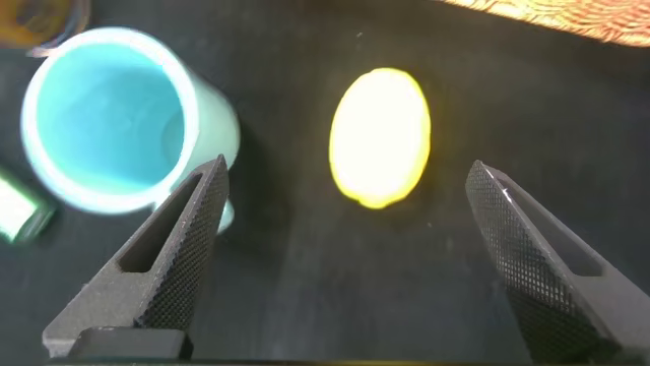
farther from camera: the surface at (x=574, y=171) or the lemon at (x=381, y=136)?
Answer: The surface at (x=574, y=171) lies farther out.
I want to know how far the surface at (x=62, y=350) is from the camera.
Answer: Roughly 6.4 centimeters from the viewpoint.
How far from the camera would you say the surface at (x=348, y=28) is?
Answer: Somewhere near 23.3 centimeters.
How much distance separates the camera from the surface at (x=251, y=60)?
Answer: That's 23.6 centimeters.
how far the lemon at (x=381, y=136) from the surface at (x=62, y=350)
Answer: Just about 16.4 centimeters.
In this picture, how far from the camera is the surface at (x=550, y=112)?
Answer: 23.1 centimeters or so.
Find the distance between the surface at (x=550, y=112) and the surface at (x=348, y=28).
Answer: It comes to 15.5 centimeters.
